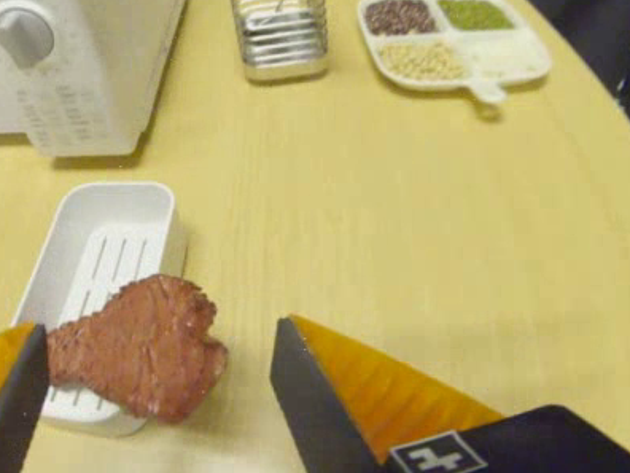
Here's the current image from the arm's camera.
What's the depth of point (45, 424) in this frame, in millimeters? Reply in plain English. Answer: I'd estimate 231 mm.
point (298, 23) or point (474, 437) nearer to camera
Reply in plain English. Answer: Point (474, 437), it seems.
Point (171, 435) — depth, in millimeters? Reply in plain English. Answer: Around 236 mm.
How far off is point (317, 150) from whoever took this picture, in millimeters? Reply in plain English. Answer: It's 361 mm away.
